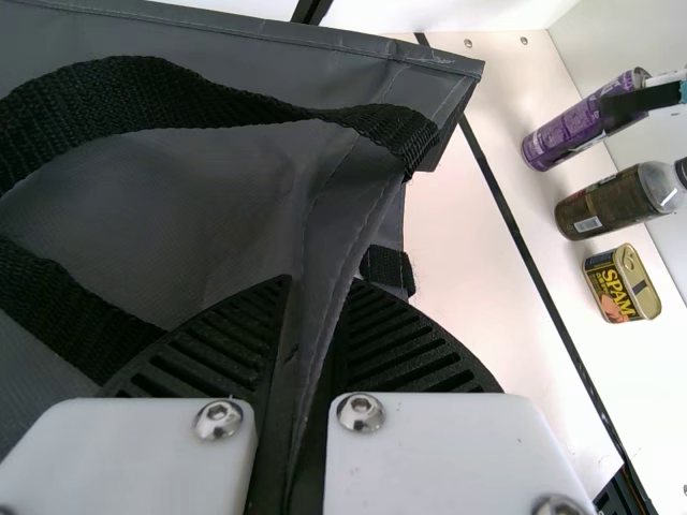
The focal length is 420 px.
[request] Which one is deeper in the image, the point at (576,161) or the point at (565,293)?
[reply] The point at (576,161) is further.
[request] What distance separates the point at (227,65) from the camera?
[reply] The camera is 0.222 metres from the point at (227,65).
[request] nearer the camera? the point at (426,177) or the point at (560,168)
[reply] The nearer one is the point at (426,177).
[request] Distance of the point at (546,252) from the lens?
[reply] Close to 0.550 metres.
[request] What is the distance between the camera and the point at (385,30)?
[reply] Its depth is about 0.525 metres.
